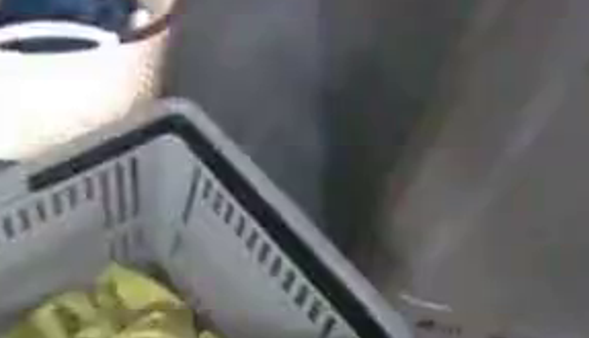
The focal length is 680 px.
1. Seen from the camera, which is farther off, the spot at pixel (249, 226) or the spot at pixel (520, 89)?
spot at pixel (249, 226)
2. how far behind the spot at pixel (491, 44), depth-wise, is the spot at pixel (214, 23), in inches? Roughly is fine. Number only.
21
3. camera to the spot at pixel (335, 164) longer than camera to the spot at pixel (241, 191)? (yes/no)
Yes
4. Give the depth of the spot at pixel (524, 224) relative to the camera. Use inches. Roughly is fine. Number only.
20
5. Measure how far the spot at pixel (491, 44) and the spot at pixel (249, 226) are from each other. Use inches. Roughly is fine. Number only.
8
